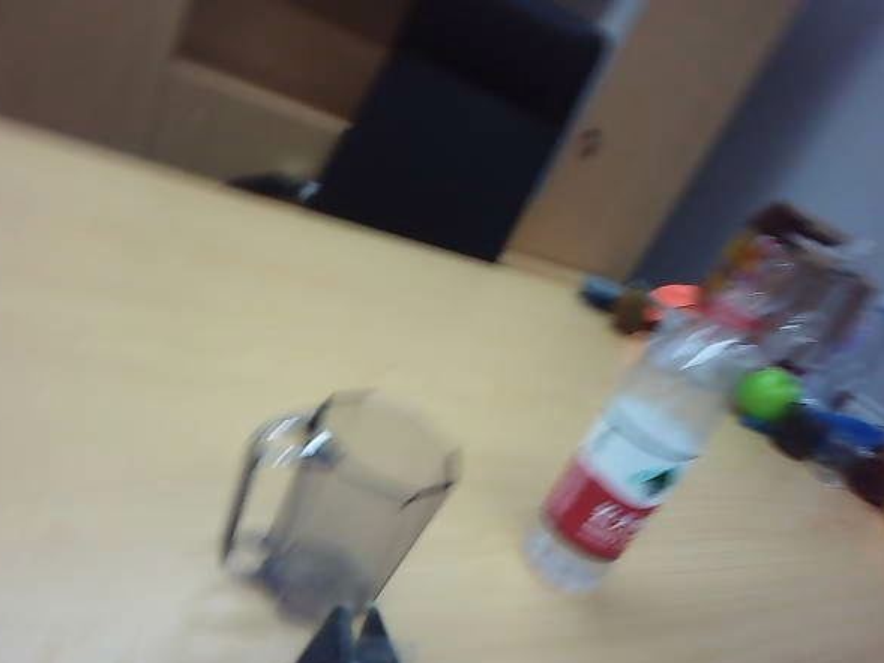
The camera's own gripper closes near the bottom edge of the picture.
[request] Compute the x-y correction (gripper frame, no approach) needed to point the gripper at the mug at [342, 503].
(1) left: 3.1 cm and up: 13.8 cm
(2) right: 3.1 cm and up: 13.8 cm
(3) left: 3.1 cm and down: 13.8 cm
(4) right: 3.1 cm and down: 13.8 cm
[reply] 3
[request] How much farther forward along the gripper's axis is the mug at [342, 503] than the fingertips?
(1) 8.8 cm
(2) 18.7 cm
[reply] 2
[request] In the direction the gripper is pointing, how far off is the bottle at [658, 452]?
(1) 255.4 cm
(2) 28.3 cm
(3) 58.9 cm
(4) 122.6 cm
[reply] 2
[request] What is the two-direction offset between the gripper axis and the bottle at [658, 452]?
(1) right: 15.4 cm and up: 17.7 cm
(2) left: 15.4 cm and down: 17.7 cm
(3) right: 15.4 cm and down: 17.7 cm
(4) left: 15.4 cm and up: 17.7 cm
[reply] 3
